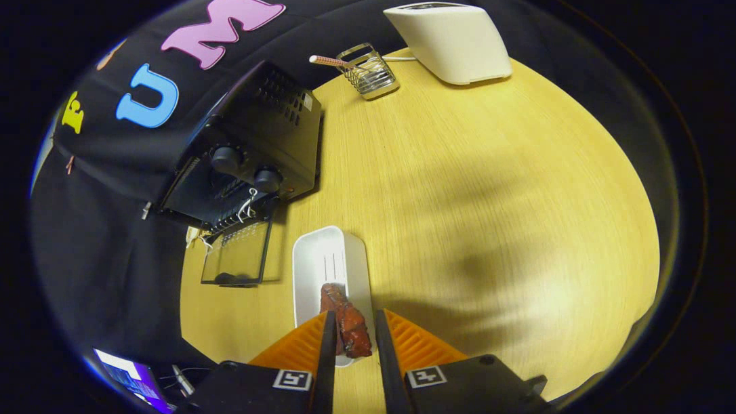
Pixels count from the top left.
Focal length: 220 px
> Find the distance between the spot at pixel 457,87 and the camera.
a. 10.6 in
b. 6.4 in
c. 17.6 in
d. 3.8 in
a
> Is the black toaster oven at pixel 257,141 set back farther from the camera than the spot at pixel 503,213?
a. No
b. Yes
b
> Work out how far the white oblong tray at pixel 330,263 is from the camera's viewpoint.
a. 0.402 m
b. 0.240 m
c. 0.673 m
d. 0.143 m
b
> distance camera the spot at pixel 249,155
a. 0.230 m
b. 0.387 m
a
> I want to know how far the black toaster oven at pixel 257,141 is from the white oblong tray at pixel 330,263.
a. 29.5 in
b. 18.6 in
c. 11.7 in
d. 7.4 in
d
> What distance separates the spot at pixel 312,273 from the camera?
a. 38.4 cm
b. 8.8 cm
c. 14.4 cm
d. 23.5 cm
d
